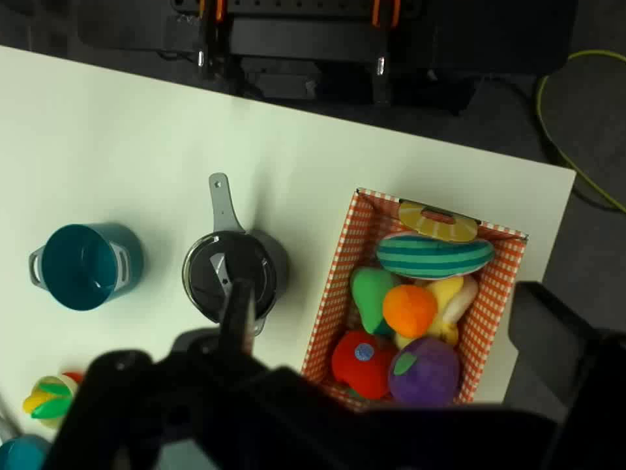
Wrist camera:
How far away from the viewer does the surface at (499,257) sit (millimeters)? A rough figure will do.
Approximately 519 mm
How far away from the viewer does the red plush at (362,365) sit (millimeters)? A rough figure will do.
Approximately 555 mm
How far away from the viewer does the smaller orange plush at (409,311) sit (millimeters)? A rough figure will do.
Approximately 514 mm
How far away from the viewer does the surface at (357,79) sit (millimeters)? A rough figure will do.
Approximately 1361 mm
How far away from the viewer does the green pear-like plush at (372,297) sit (millimeters)? A rough figure will do.
Approximately 552 mm
